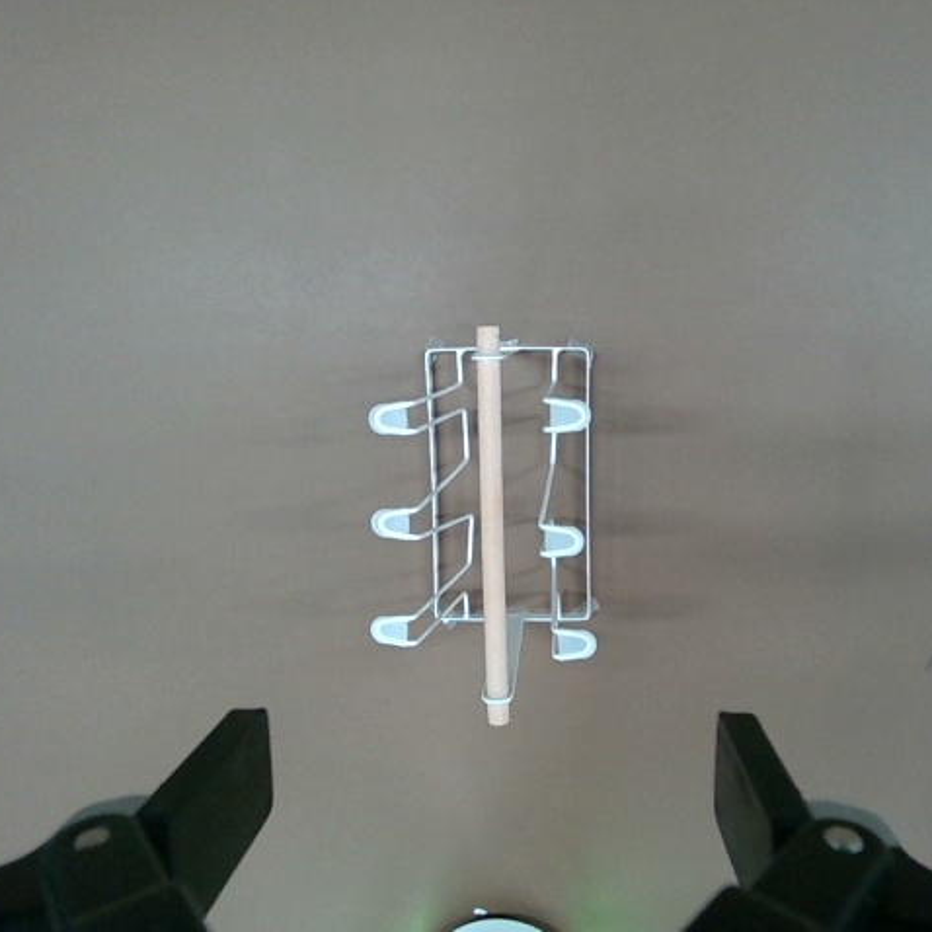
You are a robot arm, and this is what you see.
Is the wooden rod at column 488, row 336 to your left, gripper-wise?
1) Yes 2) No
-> 1
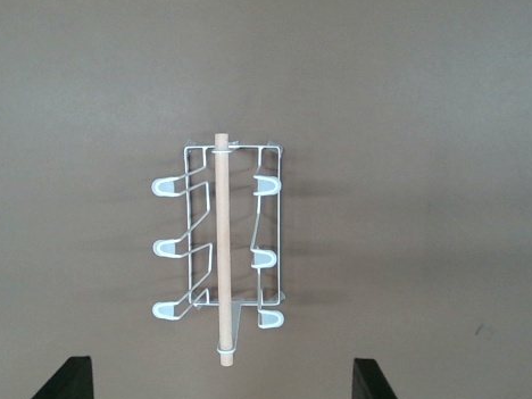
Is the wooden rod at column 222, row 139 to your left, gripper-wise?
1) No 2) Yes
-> 2
